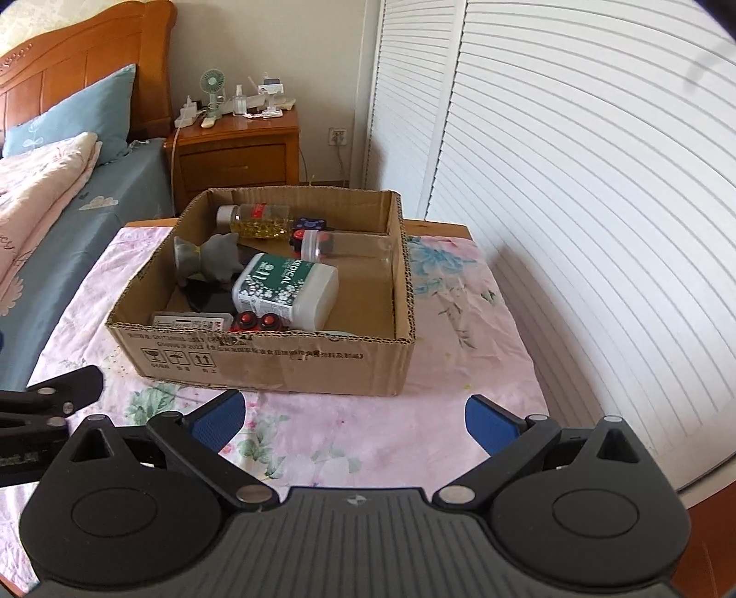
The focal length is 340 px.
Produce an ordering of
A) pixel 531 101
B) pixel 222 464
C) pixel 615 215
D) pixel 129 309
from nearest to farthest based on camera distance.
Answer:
pixel 222 464, pixel 129 309, pixel 615 215, pixel 531 101

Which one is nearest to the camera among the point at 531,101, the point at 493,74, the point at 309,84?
the point at 531,101

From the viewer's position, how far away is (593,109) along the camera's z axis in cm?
29.5

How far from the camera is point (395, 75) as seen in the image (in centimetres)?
98.2

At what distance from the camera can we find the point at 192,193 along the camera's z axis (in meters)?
1.097

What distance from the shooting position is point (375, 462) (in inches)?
9.96

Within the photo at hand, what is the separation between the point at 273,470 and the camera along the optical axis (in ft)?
0.795

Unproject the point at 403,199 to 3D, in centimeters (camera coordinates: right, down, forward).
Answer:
(15.7, -38.5, 108.6)

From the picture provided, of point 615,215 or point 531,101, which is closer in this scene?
point 615,215

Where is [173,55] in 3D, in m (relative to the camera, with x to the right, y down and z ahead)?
(-0.742, -1.060, 0.944)

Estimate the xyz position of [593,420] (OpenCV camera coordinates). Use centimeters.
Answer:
(32.4, 14.3, 36.9)

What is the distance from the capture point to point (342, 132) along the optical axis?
142.8 cm

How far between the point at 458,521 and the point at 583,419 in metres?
0.467

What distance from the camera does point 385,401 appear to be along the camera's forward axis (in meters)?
0.290

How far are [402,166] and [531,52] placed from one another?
715 mm

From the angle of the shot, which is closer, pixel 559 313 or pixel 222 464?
pixel 222 464

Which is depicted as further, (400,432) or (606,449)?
(400,432)

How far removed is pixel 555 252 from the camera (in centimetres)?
42.9

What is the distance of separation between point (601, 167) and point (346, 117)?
4.372 ft

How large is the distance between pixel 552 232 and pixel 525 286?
4.34 inches

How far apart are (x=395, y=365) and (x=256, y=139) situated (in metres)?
1.051

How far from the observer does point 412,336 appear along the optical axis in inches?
9.49

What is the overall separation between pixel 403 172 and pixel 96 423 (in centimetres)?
113.7
